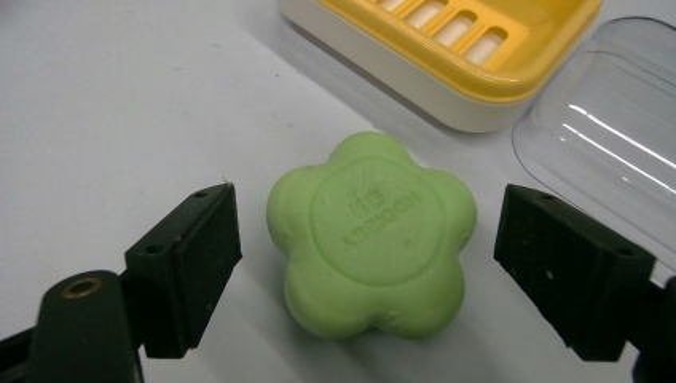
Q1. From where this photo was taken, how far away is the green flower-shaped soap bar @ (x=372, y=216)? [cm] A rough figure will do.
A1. ~10 centimeters.

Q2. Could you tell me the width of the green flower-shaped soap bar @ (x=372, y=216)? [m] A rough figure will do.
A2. ~0.06 meters.

